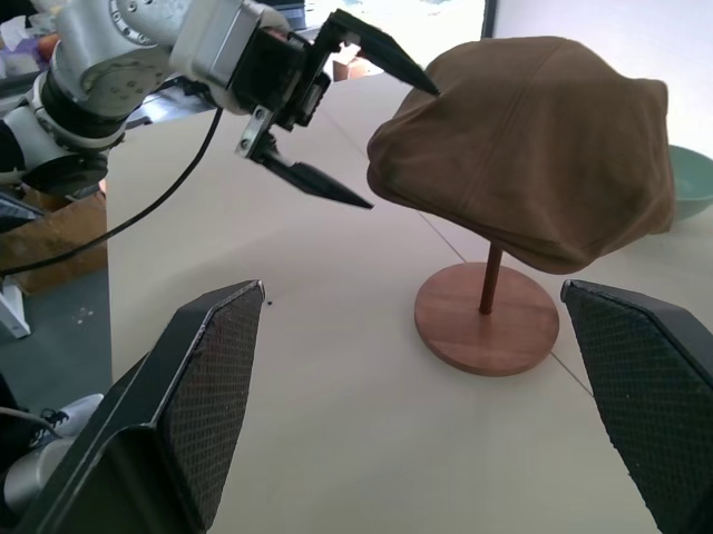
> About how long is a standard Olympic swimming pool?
An Olympic swimming pool is 50 metres long.
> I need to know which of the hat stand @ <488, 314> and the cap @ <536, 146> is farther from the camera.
The hat stand lies farther out.
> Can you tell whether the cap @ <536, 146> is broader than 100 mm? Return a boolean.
true
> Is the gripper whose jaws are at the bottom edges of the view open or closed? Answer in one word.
Open
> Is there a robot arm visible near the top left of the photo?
Yes, there is.
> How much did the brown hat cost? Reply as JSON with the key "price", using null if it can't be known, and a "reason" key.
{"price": null, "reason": "The photo doesn't show what the hat cost."}
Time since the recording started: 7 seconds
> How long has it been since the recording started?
7 seconds
